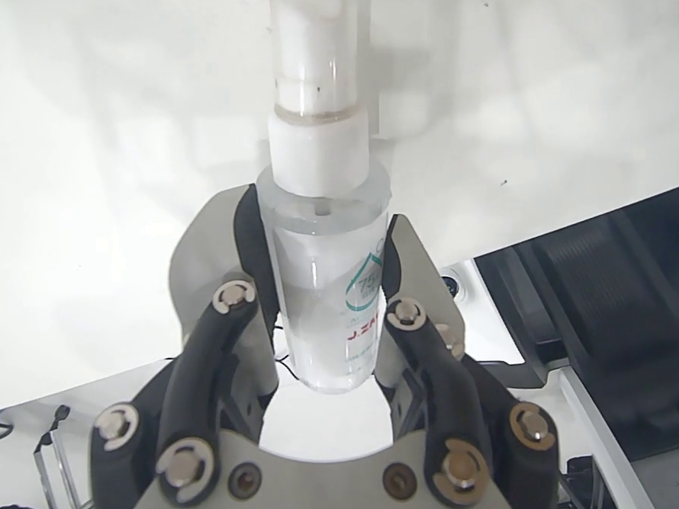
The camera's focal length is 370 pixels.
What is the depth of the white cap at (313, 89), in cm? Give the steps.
True span ≈ 1.9 cm
Endpoints: (277, 90), (355, 88)
Span in the image = √((355 − 277)² + (90 − 88)²) = 78 px
Distance = focal length × true span / span in the image = 370 × 1.9 / 78 = 9.0 cm
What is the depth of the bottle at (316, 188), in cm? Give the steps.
True span ≈ 3.8 cm
Endpoints: (258, 198), (388, 176)
Span in the image = √((388 − 258)² + (198 − 176)²) = 132 px
Distance = focal length × true span / span in the image = 370 × 3.8 / 132 = 10.7 cm
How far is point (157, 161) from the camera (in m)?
0.127
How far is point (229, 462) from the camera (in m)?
0.062
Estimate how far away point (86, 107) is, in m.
0.114
